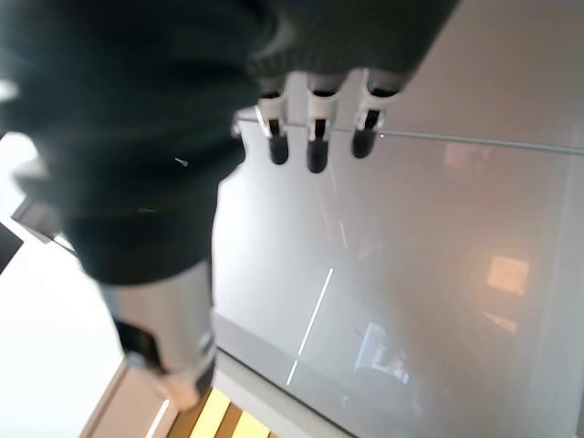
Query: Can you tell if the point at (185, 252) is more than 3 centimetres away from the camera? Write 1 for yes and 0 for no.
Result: 1
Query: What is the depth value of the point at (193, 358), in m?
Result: 0.081 metres
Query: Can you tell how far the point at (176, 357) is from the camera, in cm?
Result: 7.7 centimetres
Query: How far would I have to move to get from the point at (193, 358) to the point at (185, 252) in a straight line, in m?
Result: 0.035 metres
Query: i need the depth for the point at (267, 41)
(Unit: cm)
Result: 6.1 centimetres
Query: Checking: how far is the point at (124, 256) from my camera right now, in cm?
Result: 5.9 centimetres
